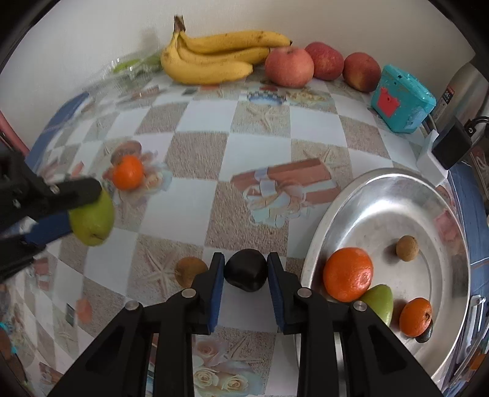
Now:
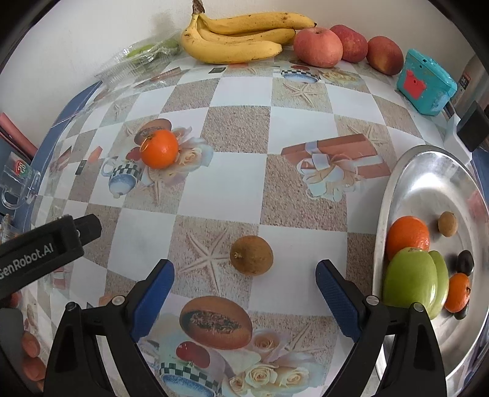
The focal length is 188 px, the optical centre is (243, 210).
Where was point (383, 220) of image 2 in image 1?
[314, 250]
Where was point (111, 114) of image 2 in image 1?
[93, 130]
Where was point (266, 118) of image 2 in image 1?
[223, 145]
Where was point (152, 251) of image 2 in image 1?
[118, 263]
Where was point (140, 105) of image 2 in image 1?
[118, 125]
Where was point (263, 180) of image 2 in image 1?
[211, 206]
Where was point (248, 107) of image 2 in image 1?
[208, 133]
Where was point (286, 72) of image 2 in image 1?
[252, 94]
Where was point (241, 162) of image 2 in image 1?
[194, 188]
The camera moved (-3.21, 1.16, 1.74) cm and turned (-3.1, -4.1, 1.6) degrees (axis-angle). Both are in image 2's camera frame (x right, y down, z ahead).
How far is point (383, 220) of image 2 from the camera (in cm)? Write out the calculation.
In image 1: (314, 250)
Lens distortion: too large to triangulate
Estimated depth ≈ 9.1 cm
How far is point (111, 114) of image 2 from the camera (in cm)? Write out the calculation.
In image 1: (93, 130)
Lens distortion: too large to triangulate
Estimated depth ≈ 21.8 cm
